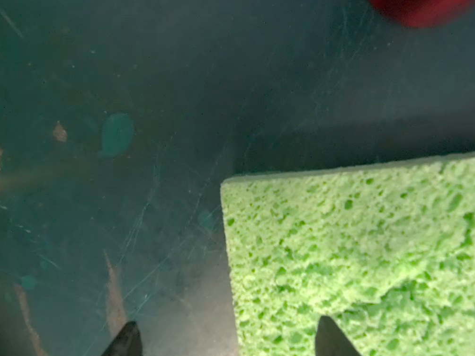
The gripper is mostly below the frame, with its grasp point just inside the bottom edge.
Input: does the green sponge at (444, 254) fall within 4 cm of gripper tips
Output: No
